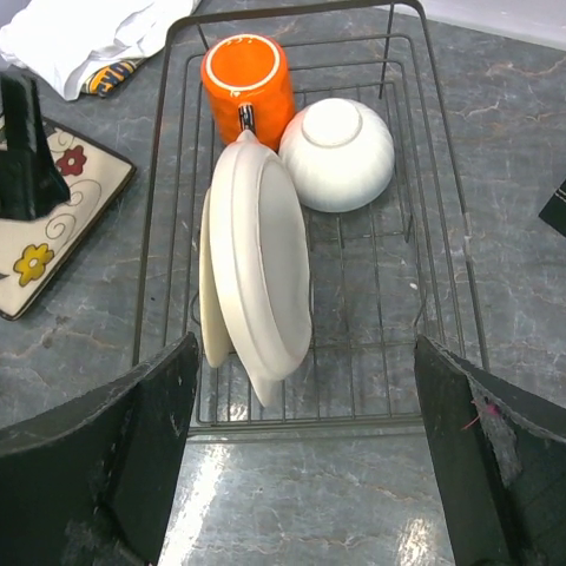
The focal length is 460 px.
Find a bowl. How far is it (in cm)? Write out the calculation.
Pixel: (337, 155)
Edges: (315, 102), (363, 206)
Apparent span = √((363 - 315)² + (206 - 102)²) = 115 px
Actual span ≈ 10.7 cm
Depth = focal length × actual span / apparent span = 460 × 10.7 / 115 = 42.8 cm
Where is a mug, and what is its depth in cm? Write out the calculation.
Pixel: (244, 80)
Edges: (210, 103), (292, 84)
Apparent span = √((292 - 210)² + (103 - 84)²) = 84 px
Actual span ≈ 8.0 cm
Depth = focal length × actual span / apparent span = 460 × 8.0 / 84 = 43.8 cm
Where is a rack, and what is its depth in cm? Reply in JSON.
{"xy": [464, 277], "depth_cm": 45.1}
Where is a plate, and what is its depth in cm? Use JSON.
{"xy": [260, 264], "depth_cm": 28.7}
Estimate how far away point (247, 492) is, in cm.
39.6
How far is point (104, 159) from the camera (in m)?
0.522
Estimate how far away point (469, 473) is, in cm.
9.9
